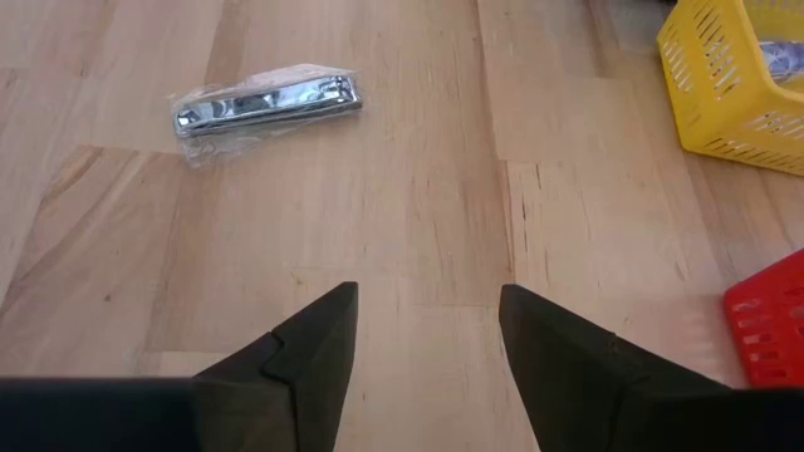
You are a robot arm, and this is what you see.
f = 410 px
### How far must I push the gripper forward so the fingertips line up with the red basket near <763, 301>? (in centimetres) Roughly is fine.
about 5 cm

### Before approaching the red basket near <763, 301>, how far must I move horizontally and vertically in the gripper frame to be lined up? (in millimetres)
right: 142 mm, then down: 32 mm

